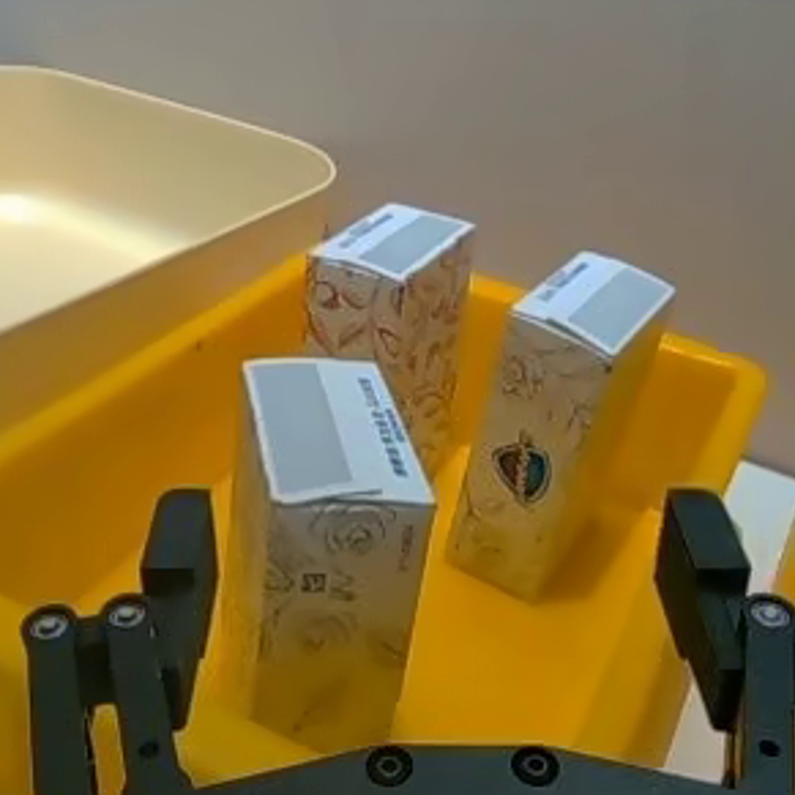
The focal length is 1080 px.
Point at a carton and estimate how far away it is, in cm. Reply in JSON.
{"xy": [577, 342], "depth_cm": 30.8}
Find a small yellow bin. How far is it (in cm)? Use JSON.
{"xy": [36, 520], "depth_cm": 30.0}
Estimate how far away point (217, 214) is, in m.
0.554
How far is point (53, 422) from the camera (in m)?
0.301
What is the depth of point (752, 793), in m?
0.115
